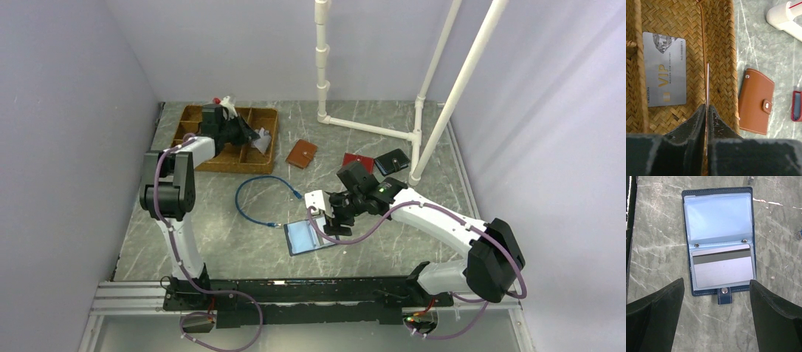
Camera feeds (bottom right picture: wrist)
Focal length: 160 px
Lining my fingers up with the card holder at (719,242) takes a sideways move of 2 millimetres to the right.
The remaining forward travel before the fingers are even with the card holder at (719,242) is 92 millimetres.
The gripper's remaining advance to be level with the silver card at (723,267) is 66 millimetres.
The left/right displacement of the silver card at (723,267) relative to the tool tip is 7 millimetres to the right.
